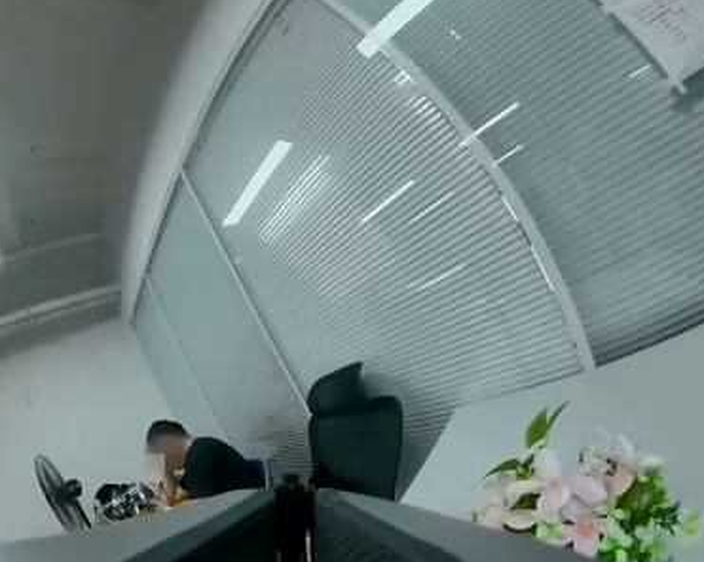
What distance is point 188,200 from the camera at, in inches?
58.3 inches
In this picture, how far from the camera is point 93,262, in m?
2.444 metres
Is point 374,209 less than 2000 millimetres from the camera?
yep
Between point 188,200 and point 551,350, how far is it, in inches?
69.0 inches
